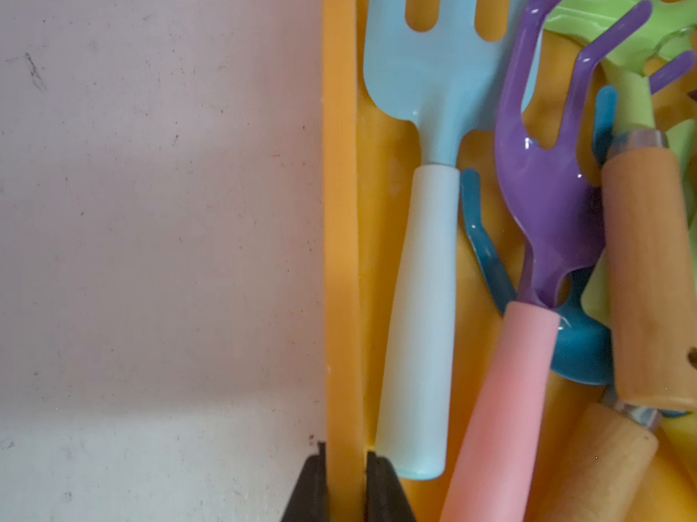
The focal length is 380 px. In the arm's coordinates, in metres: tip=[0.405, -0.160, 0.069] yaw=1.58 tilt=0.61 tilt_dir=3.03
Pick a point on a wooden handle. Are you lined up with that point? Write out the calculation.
Wooden handle: at (660, 376)
Spot straight below the gripper: (344, 479)
Offset right in the picture ≈ 0.102 m
Offset up in the picture ≈ 0.020 m
Picture right, in the arm's axes = (cos(yaw), sin(yaw)) = (cos(1.58), sin(1.58)) = (-0.009, 1.000)
Picture up, in the arm's axes = (-sin(yaw), cos(yaw)) = (-1.000, -0.009)
Move = offset right · picture right + offset up · picture up = 0.102 · (-0.009, 1.000) + 0.020 · (-1.000, -0.009) = (-0.021, 0.102) m
Goal = tip + move = (0.405, -0.160) + (-0.021, 0.102) = (0.384, -0.058) m
Distance to move = √((-0.021)² + 0.102²) = 0.104 m
Lined up (within 0.02 m)? 0.104 ≥ 0.02, so no
